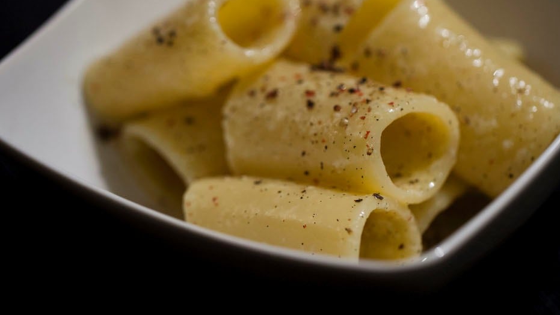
Prompt: What would the tube pasta located at [340, 131] measure tip to tip, in metres? Number only.
Response: 0.045

Prompt: I'd like to know the width of the tube pasta located at [340, 131]. (Unit: metres) Number only.
Response: 0.021

